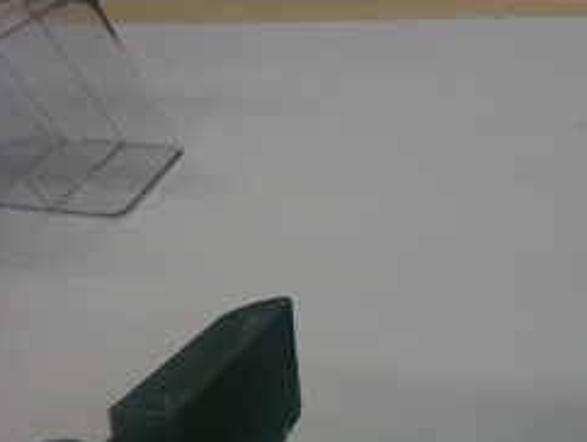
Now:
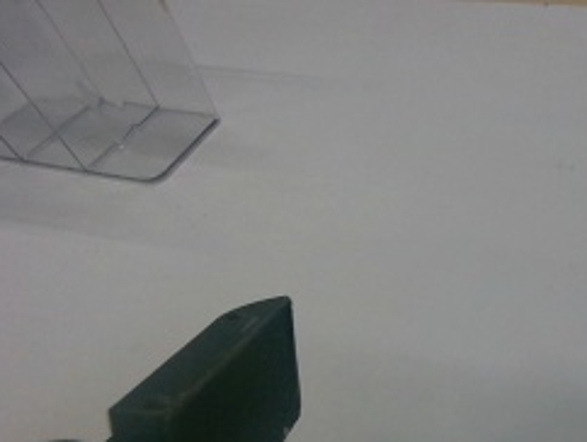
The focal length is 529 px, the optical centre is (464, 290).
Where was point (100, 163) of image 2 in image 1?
[66, 202]
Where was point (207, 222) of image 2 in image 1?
[173, 252]
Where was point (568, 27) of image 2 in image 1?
[523, 39]
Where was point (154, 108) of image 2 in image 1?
[117, 144]
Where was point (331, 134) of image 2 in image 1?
[293, 158]
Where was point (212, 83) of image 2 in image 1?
[177, 115]
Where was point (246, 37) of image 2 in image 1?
[210, 67]
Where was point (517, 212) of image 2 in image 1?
[475, 224]
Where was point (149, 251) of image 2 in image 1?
[116, 285]
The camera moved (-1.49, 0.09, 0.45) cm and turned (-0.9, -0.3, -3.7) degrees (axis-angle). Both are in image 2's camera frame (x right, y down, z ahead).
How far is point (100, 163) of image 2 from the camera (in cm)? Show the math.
In image 1: (66, 202)
Lens distortion: small
Without the rotation = (66, 202) rotated by (0.9, 0.3, 3.7) degrees = (76, 168)
Shift in x = 76 - 100 = -24 px
Pixels from centre = 76 - 464 = -388 px
Depth = (focal length · move right - pixels from centre · move ahead) / shift = (529 · (-1.49) - (-388) · 0.45) / (-24) = (-788.21 - (-174.6)) / (-24) = -613.61 / (-24) = 25.6 cm
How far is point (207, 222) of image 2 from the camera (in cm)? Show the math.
In image 1: (173, 252)
Lens distortion: small
Without the rotation = (173, 252) rotated by (0.9, 0.3, 3.7) degrees = (179, 225)
Shift in x = 179 - 207 = -28 px
Pixels from centre = 179 - 464 = -285 px
Depth = (focal length · move right - pixels from centre · move ahead) / shift = (529 · (-1.49) - (-285) · 0.45) / (-28) = (-788.21 - (-128.25)) / (-28) = -659.96 / (-28) = 23.6 cm
